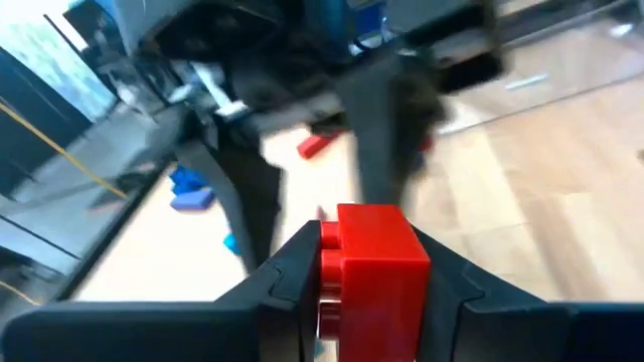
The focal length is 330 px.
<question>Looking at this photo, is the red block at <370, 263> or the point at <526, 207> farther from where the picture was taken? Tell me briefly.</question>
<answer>The farther one is the point at <526, 207>.</answer>
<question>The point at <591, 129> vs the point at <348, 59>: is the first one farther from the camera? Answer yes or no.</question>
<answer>Yes</answer>
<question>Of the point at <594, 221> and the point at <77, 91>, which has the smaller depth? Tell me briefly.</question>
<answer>the point at <594, 221></answer>
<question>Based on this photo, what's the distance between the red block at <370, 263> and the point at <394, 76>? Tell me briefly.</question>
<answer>They're about 7.7 cm apart.</answer>
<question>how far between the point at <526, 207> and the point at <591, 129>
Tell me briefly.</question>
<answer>Roughly 10.9 cm in a straight line.</answer>
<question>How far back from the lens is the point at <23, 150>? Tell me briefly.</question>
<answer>Roughly 384.7 cm from the viewpoint.</answer>
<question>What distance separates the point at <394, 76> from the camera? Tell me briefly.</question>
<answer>12.0 cm, roughly.</answer>
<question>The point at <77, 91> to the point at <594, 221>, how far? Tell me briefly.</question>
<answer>562.9 cm or so.</answer>
